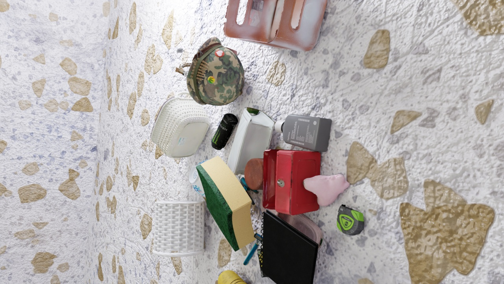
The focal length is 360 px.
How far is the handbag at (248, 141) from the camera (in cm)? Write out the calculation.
Opposite edges: (256, 108), (237, 175)
Physical span across the line of sight: about 20.8 cm
Span in pixels = sqrt((256 - 237)^2 + (175 - 108)^2) = 70 px
Depth = focal length * physical span / span in pixels = 360 * 20.8 / 70 = 107.0 cm
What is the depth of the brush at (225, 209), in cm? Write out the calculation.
Opposite edges: (202, 162), (251, 242)
Physical span across the line of sight: about 28.2 cm
Span in pixels = sqrt((251 - 202)^2 + (242 - 162)^2) = 94 px
Depth = focal length * physical span / span in pixels = 360 * 28.2 / 94 = 108.0 cm
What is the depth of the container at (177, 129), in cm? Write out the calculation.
Opposite edges: (201, 105), (159, 148)
Physical span across the line of sight: about 23.3 cm
Span in pixels = sqrt((201 - 159)^2 + (148 - 105)^2) = 60 px
Depth = focal length * physical span / span in pixels = 360 * 23.3 / 60 = 139.8 cm
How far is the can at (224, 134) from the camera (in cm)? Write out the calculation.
Opposite edges: (233, 114), (214, 148)
Physical span across the line of sight: about 13.6 cm
Span in pixels = sqrt((233 - 214)^2 + (148 - 114)^2) = 39 px
Depth = focal length * physical span / span in pixels = 360 * 13.6 / 39 = 125.5 cm
